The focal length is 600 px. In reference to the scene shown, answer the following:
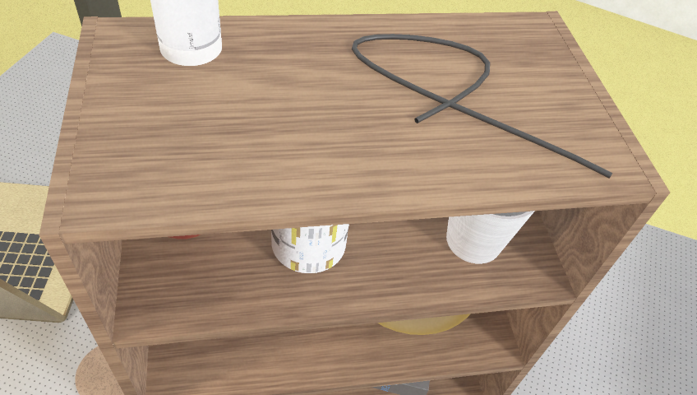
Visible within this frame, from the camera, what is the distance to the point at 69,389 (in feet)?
2.597

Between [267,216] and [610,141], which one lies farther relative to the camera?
[610,141]

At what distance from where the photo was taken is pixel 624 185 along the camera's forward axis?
449mm

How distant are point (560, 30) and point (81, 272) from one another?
467mm

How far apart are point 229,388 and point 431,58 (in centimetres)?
40.0

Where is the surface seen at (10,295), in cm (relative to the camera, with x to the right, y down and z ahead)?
(-39.7, 11.5, 70.4)

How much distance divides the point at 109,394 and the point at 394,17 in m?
0.600

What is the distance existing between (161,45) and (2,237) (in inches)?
23.50

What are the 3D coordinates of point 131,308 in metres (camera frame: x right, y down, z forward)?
(-0.188, 0.096, 0.521)

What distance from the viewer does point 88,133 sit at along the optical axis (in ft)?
1.427

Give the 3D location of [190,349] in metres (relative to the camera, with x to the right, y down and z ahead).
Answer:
(-0.176, 0.168, 0.665)

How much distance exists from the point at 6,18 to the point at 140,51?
217.9 cm

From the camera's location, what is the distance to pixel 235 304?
0.532 metres

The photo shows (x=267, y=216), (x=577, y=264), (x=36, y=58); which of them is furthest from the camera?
(x=36, y=58)

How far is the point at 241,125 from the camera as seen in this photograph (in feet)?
1.489

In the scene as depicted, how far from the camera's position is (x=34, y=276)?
877 mm

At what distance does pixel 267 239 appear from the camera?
57.8 cm

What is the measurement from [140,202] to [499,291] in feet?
1.104

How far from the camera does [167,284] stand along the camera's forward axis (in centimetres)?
53.8

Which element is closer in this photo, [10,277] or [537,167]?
[537,167]

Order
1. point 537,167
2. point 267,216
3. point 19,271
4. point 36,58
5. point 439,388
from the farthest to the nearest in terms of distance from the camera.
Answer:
1. point 36,58
2. point 19,271
3. point 439,388
4. point 537,167
5. point 267,216

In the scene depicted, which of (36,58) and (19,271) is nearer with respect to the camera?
(19,271)

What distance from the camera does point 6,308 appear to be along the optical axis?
775 millimetres
